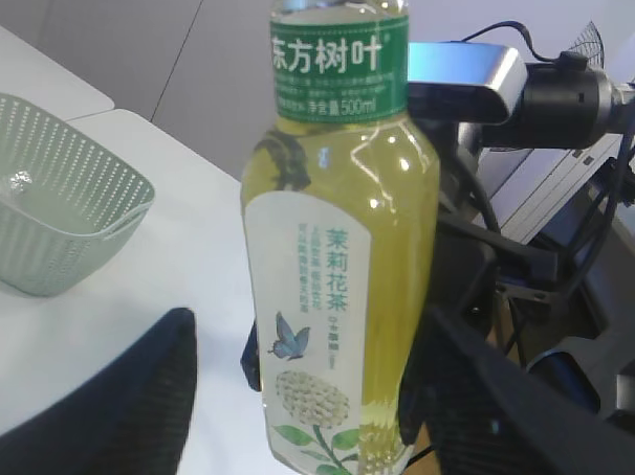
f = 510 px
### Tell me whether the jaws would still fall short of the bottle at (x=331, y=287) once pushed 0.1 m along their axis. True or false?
False

